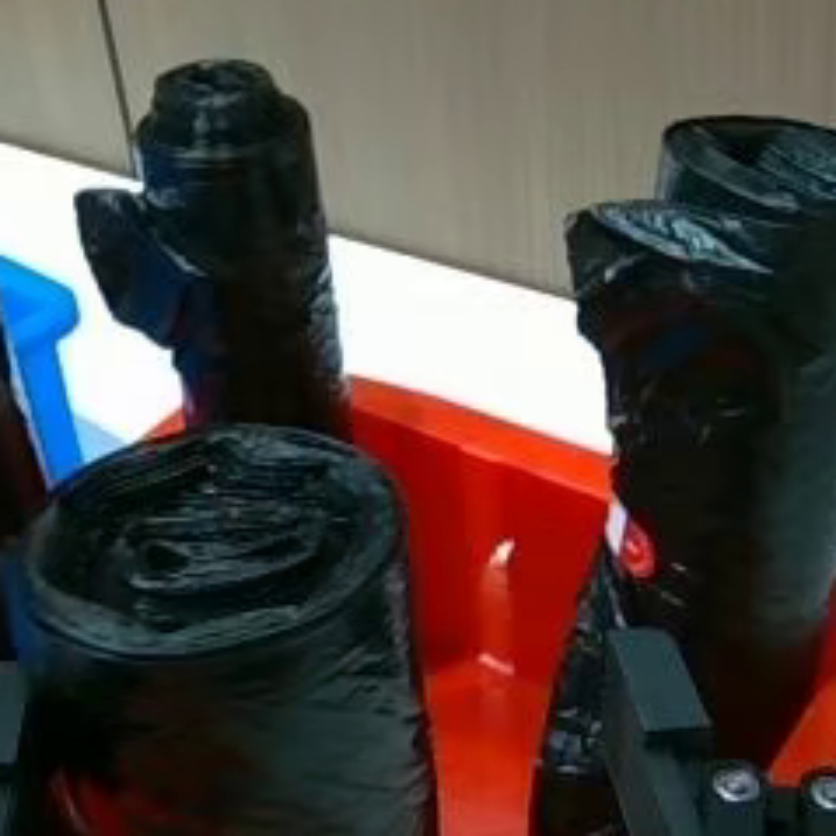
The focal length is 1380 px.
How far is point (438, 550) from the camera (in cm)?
34.4
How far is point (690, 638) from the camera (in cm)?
24.8
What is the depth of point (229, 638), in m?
0.147
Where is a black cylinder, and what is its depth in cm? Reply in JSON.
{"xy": [215, 571], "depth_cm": 16.0}
